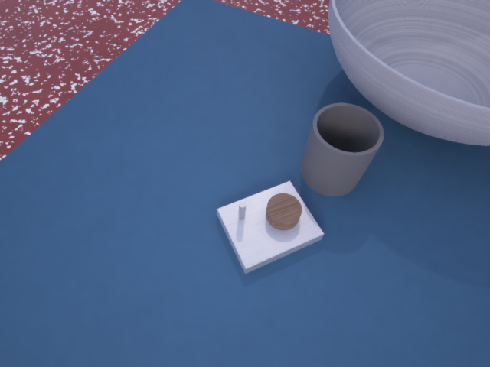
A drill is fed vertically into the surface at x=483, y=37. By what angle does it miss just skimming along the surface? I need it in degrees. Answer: 47°
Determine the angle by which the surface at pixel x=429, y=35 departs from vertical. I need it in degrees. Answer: 54°
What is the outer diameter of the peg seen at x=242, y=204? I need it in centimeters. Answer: 0.5 cm
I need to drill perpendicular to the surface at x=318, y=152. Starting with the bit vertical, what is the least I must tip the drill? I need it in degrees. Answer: 90°
